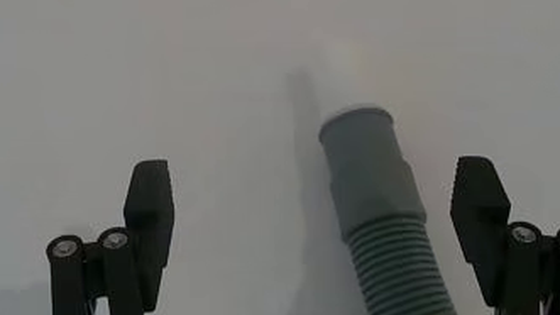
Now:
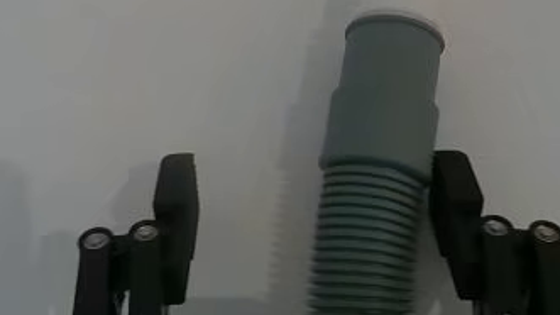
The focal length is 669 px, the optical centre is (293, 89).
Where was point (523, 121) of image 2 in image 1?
hidden
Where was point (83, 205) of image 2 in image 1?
hidden
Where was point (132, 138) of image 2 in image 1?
hidden
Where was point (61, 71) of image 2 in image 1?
[100, 176]
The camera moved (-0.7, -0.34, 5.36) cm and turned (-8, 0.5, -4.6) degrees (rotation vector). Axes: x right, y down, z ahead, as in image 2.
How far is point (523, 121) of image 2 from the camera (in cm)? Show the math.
Same point in image 1: hidden, so can't triangulate
Estimated depth ≈ 19.7 cm
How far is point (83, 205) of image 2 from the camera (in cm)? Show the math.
Same point in image 1: hidden, so can't triangulate
Estimated depth ≈ 18.3 cm
